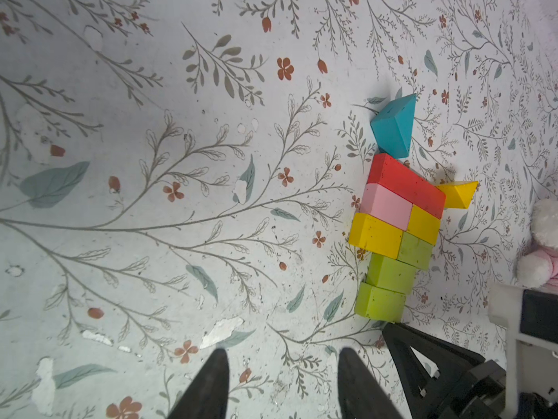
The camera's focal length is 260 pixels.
Query: How far is the spot at pixel <447, 296> from where the picture was taken (millimetres)?
Result: 356
Query: Am I right that the spot at pixel <507, 8> is closer to the camera than the spot at pixel <184, 7>, or not?
Result: no
Query: Out of the spot at pixel <348, 154> and the spot at pixel <27, 374>, which one is the farther away?
Result: spot at pixel <348, 154>
Query: camera to the spot at pixel <301, 143> distance pls
Measure in millimetres.
Result: 222
